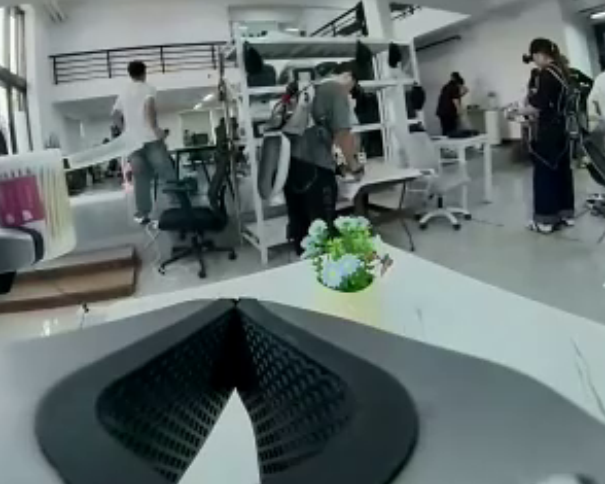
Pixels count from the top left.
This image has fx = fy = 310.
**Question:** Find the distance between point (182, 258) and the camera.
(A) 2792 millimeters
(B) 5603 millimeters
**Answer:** (A)

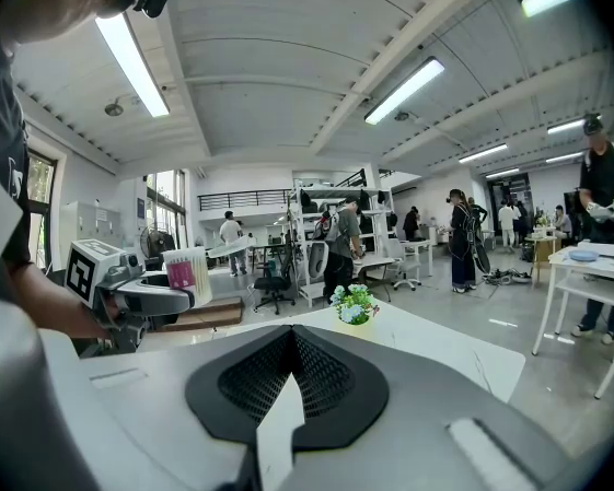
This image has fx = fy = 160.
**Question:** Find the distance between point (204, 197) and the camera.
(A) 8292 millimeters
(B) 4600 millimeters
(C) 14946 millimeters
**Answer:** (B)

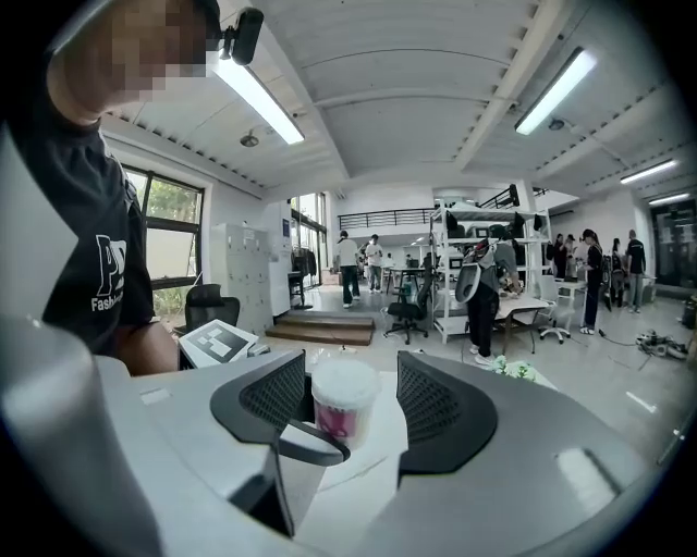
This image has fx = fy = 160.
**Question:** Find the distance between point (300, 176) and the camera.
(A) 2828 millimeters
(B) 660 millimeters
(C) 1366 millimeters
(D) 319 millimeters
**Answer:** (A)

